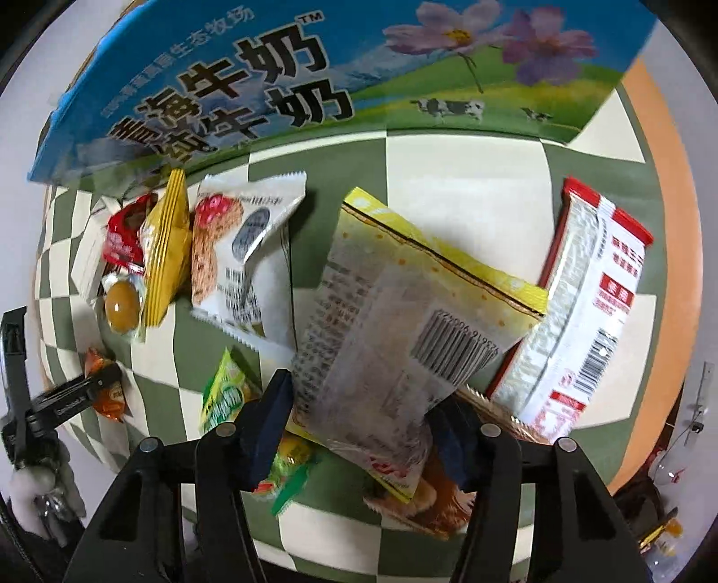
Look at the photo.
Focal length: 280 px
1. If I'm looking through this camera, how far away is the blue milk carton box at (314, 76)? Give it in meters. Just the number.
0.071
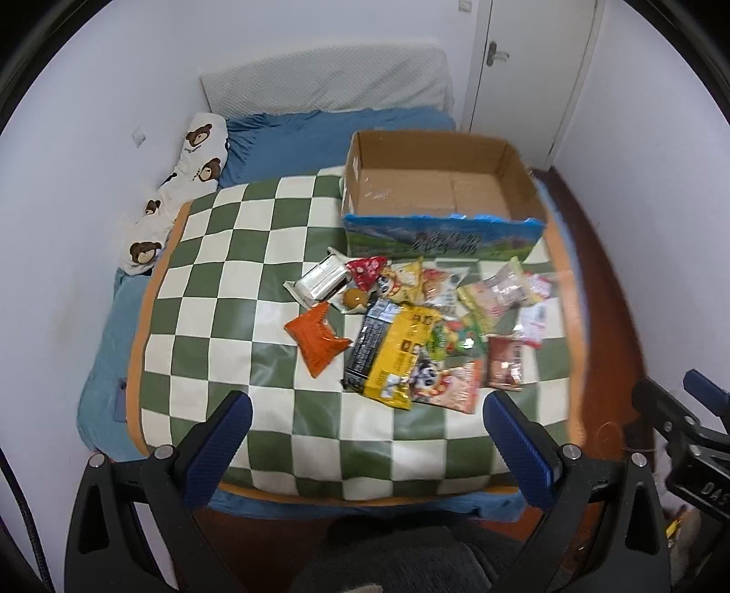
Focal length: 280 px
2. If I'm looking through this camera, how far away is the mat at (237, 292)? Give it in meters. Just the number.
0.432
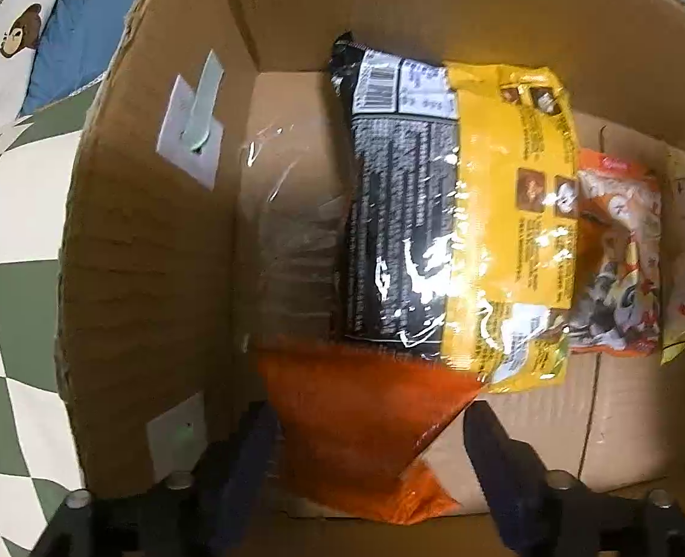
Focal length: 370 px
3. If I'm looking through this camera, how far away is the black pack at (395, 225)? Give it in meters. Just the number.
0.121
